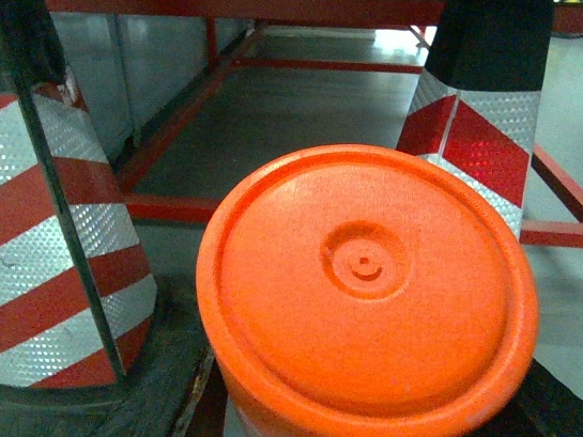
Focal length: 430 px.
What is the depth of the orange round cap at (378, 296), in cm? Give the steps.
True size ≈ 4.9 cm
Opposite edges: (199, 296), (535, 296)
Size in the image = 535 - 199 = 336 px
Distance = focal length × true size / size in the image = 430 × 4.9 / 336 = 6.3 cm
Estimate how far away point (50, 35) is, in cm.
46.1
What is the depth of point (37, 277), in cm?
50.9
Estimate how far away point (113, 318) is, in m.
0.572
